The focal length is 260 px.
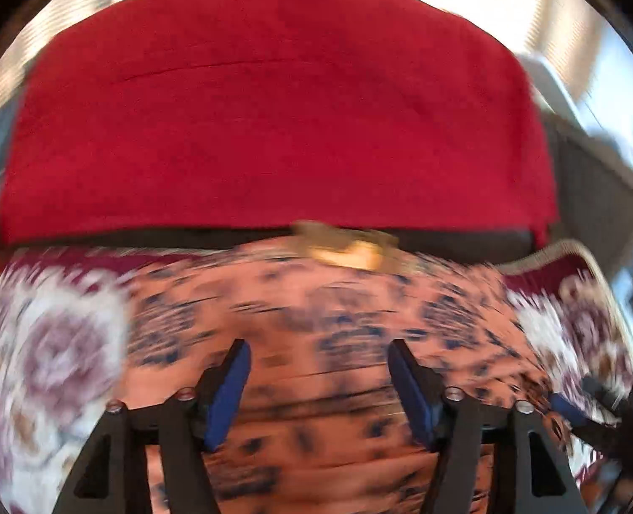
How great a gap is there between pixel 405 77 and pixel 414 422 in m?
0.420

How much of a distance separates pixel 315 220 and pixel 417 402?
28.8cm

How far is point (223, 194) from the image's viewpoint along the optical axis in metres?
0.297

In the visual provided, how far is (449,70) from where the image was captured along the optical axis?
1.033 ft

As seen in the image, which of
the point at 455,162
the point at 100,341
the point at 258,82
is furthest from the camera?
the point at 455,162

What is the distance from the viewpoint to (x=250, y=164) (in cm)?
29.6

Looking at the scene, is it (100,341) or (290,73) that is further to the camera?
(290,73)

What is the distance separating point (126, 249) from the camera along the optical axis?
28.1 cm

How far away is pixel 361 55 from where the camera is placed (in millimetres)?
282

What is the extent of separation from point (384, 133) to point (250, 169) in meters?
0.191

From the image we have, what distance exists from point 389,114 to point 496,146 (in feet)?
0.852

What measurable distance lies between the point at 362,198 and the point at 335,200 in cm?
4.1

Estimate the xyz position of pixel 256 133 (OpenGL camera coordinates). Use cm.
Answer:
(-7.3, 15.3, -28.7)

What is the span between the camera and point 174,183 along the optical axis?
0.277 m

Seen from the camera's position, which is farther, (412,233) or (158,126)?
(412,233)

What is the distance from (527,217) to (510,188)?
0.348ft

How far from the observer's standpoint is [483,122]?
36.6cm

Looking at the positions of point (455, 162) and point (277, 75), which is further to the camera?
point (455, 162)

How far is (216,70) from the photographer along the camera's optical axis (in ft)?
0.816

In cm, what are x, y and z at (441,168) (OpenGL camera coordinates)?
(20.1, 14.7, -36.7)

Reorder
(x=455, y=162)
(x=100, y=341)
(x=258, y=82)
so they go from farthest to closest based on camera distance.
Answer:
1. (x=455, y=162)
2. (x=258, y=82)
3. (x=100, y=341)

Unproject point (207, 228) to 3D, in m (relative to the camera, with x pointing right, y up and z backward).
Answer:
(-0.138, 0.037, -0.308)

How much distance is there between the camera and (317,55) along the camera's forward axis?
0.270 meters
